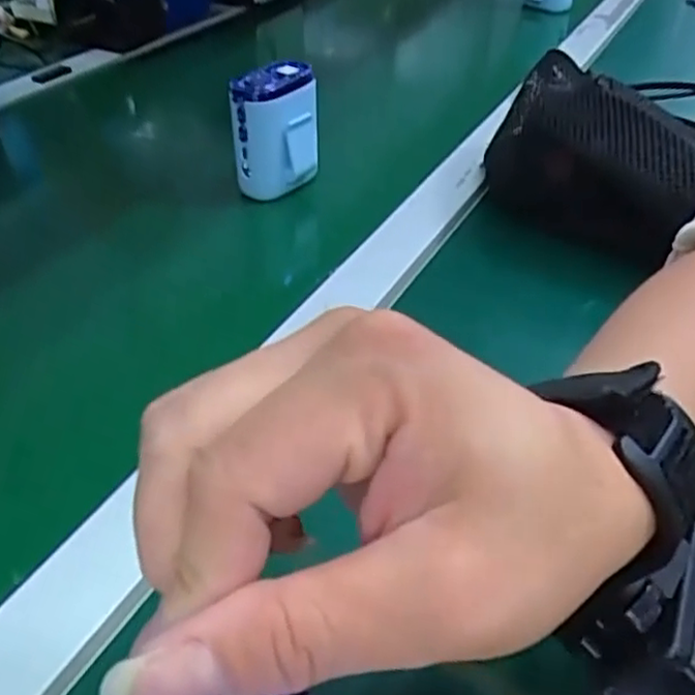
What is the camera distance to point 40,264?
59.4 centimetres

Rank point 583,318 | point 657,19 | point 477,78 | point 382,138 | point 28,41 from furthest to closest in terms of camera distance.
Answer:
point 382,138 > point 477,78 > point 657,19 > point 28,41 > point 583,318

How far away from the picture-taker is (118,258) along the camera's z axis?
1.947 ft

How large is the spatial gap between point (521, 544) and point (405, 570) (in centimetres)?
2.4

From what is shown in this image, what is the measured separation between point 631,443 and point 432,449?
6.5 cm

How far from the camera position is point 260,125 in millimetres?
490

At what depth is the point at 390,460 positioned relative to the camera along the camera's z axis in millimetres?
137

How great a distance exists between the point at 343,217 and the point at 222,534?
1492 millimetres

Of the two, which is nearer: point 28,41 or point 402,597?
point 402,597

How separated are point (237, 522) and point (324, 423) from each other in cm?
2.4

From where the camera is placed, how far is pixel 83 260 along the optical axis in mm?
596

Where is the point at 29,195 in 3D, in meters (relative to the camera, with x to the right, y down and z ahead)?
(-0.259, -0.124, 0.576)

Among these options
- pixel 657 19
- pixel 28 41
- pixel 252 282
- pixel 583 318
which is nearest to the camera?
pixel 583 318

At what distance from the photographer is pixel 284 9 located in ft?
3.159

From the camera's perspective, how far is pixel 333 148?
4.543ft

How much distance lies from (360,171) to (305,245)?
0.923 m

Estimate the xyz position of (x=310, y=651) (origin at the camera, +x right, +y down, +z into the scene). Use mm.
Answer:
(-6, 54, 125)

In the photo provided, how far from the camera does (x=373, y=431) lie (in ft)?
0.444

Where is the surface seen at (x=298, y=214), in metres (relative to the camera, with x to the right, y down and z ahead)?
(-0.038, -0.104, 0.551)

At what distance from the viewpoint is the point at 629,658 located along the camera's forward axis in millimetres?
181

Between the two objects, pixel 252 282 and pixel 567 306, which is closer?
pixel 567 306

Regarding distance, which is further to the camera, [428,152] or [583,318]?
[428,152]

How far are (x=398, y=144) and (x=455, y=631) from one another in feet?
4.317
